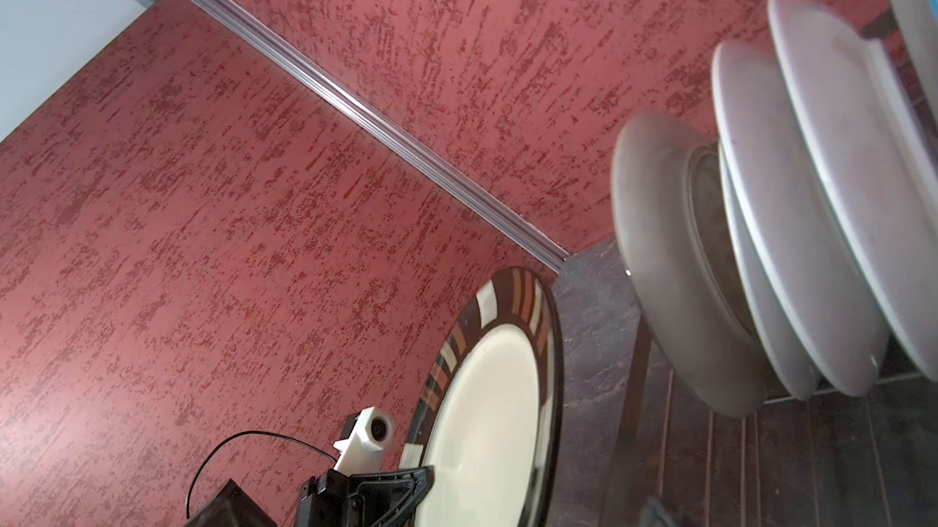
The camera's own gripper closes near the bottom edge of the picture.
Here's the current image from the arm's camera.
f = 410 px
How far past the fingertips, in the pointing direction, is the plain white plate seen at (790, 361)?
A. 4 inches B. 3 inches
A.
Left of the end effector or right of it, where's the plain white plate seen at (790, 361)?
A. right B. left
A.
